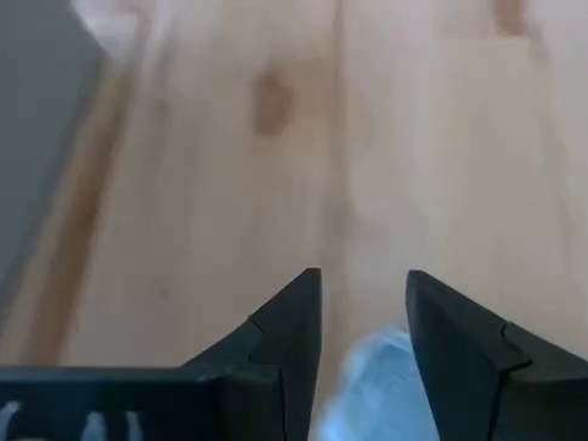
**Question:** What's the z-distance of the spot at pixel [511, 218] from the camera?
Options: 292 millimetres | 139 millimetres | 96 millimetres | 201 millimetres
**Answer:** 139 millimetres

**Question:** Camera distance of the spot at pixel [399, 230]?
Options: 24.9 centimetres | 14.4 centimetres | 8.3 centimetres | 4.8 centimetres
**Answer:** 14.4 centimetres

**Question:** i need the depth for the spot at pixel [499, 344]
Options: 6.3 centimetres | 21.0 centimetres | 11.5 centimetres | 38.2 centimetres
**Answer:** 6.3 centimetres

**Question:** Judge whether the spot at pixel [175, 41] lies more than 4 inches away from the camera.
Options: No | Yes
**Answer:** Yes

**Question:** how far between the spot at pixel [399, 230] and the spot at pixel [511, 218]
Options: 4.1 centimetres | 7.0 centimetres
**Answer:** 4.1 centimetres

